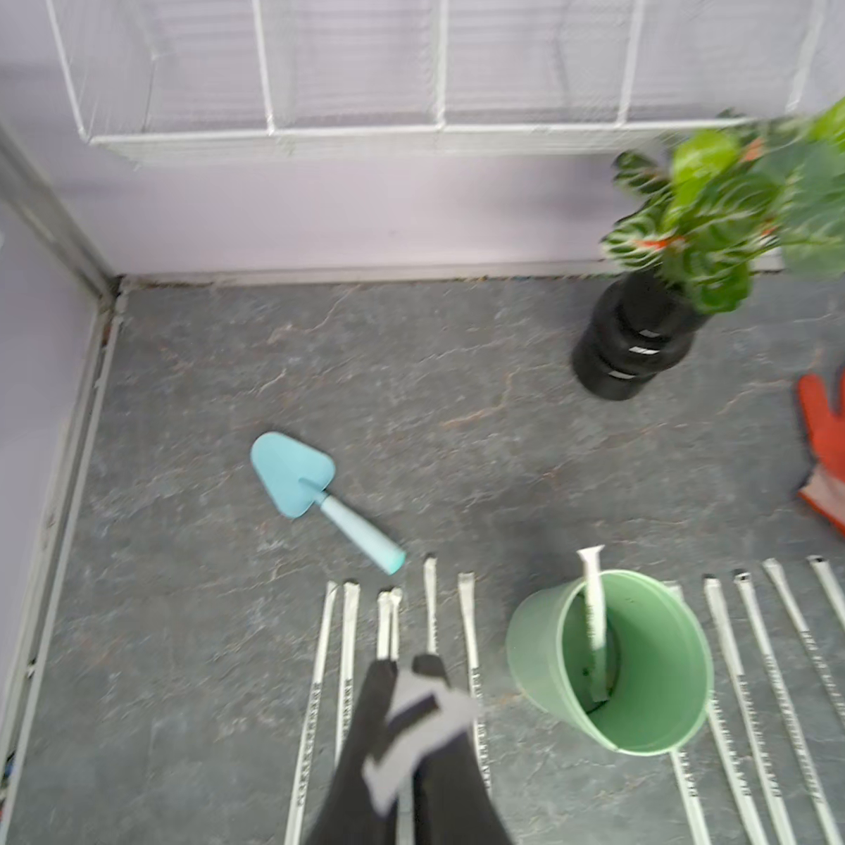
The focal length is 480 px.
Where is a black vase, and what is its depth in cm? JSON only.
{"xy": [643, 321], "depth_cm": 44.4}
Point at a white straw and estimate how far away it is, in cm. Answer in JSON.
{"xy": [329, 600], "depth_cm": 47.9}
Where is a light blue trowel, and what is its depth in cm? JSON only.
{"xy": [296, 470], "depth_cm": 52.4}
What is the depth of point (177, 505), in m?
0.520
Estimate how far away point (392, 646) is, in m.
0.461
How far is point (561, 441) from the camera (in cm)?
54.6
